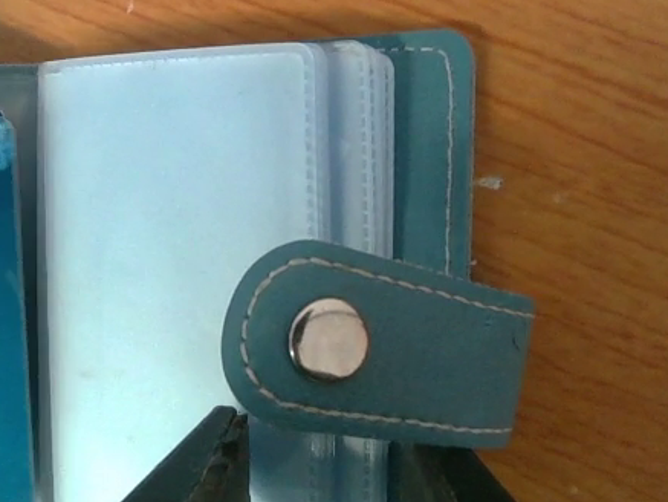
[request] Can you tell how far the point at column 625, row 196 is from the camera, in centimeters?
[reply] The camera is 8.9 centimeters from the point at column 625, row 196.
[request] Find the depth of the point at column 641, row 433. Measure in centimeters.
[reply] 9.1 centimeters or so.
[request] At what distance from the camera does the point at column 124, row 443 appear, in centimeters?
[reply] 9.9 centimeters, roughly.
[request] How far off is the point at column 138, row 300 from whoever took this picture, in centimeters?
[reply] Depth: 9.6 centimeters.
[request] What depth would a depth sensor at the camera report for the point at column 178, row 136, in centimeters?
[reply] Close to 9.1 centimeters.
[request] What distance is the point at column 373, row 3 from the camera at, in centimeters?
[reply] I'd estimate 9.9 centimeters.
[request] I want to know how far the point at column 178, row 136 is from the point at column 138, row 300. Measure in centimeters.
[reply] Looks like 2.7 centimeters.
